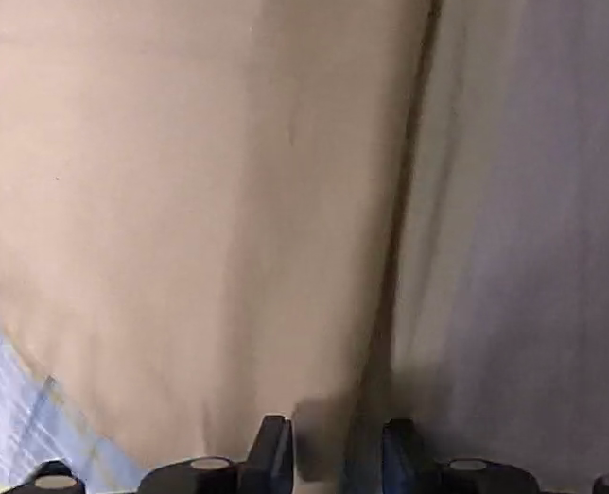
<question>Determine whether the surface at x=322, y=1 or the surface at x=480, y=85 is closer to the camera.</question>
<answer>surface at x=480, y=85</answer>
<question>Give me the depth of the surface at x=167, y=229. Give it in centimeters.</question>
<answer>19.7</answer>
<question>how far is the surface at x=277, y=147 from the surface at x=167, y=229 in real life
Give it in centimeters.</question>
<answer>5.0</answer>
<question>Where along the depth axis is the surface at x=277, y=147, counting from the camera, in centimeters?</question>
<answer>16.3</answer>
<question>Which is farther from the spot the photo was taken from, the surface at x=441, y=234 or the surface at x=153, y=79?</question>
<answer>surface at x=153, y=79</answer>
